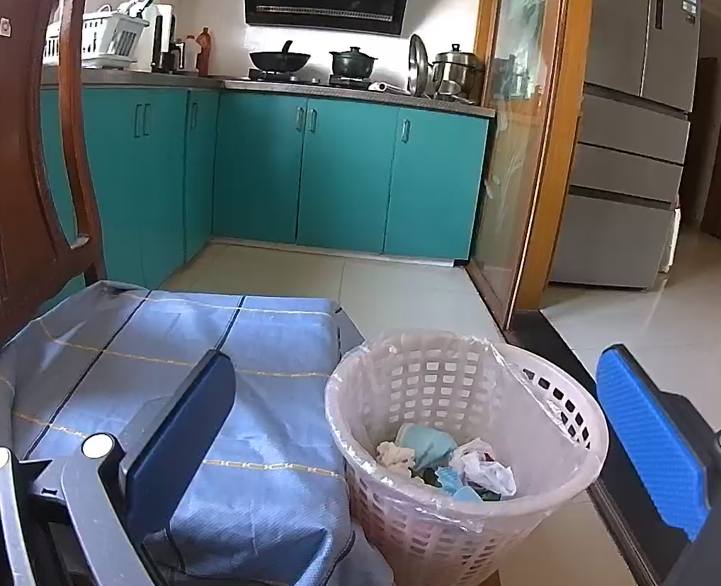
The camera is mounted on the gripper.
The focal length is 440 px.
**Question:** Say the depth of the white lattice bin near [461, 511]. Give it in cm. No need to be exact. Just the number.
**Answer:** 29

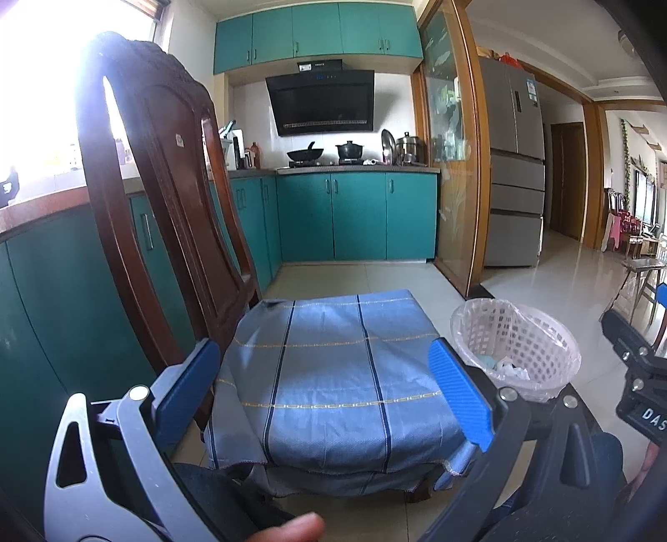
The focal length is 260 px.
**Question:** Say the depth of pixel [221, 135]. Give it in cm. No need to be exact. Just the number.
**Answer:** 108

